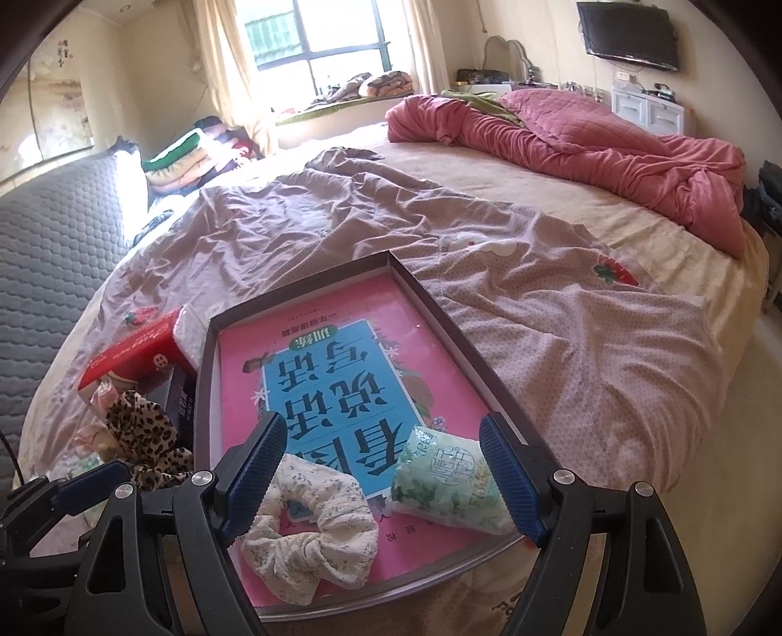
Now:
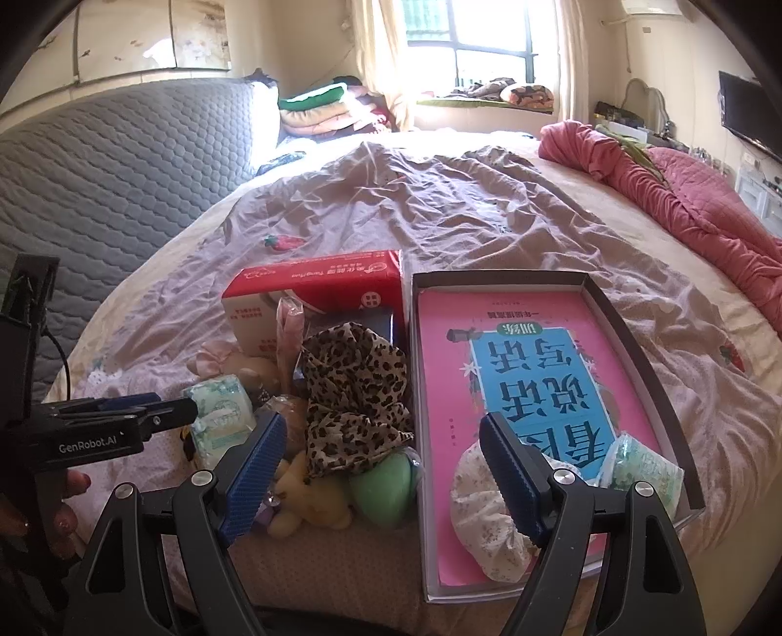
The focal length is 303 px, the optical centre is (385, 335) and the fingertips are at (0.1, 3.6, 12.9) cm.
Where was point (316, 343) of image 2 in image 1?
[113, 414]
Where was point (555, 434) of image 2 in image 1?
[343, 442]
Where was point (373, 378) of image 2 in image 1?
[145, 433]
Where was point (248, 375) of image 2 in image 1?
[102, 449]
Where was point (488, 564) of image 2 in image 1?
[271, 587]
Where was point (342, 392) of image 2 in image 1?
[132, 449]
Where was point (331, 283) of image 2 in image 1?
[133, 356]
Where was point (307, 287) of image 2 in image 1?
[120, 365]
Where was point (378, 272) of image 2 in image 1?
[160, 335]
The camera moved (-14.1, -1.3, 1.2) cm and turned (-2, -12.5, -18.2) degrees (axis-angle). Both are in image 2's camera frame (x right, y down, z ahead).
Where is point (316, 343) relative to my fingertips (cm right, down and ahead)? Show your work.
In image 1: (113, 414)
Lens distortion: too large to triangulate
Depth by eye ≈ 19.6 cm
Right of the camera = (x - centre x) × depth / focal length = (316 - 385) × 19.6 / 303 = -4.5 cm
Down from the camera = (y - centre y) × depth / focal length = (343 - 335) × 19.6 / 303 = 0.5 cm
Offset = (right, down, depth) - fingertips = (-4.5, 0.5, 19.6) - (0.1, 3.6, 12.9) = (-4.6, -3.1, 6.7) cm
Between the fingers? no
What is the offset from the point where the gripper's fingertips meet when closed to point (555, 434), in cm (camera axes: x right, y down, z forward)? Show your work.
In image 1: (343, 442)
Lens distortion: too large to triangulate
Depth by eye ≈ 20.3 cm
Right of the camera ≈ 13.5 cm
Down from the camera ≈ 7.9 cm
Offset = (right, down, depth) - fingertips = (13.5, 7.9, 20.3) - (0.1, 3.6, 12.9) = (13.4, 4.3, 7.4) cm
Between the fingers? no
